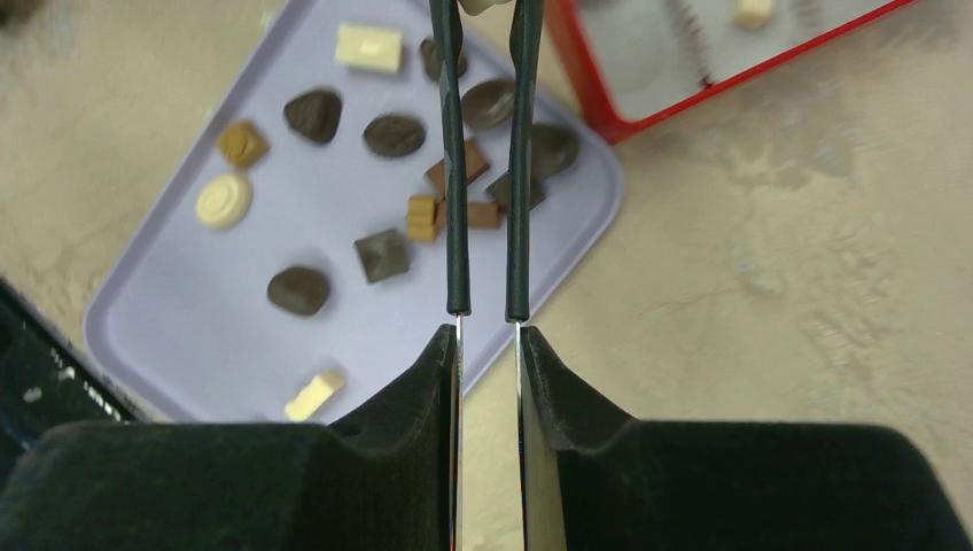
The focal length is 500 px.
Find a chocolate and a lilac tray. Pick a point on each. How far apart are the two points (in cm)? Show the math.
Chocolate: at (394, 134), depth ~ 28.3 cm
Lilac tray: at (191, 339), depth ~ 32.2 cm
Offset across the image ~ 18.5 cm
Depth offset = 32.2 - 28.3 = 3.9 cm
Straight-line distance = sqrt(offset across the image**2 + depth offset**2) = sqrt(18.5**2 + 3.9**2) = 18.9 cm
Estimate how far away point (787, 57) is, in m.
0.23
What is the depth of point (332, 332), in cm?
31.6
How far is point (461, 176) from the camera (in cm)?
13.5
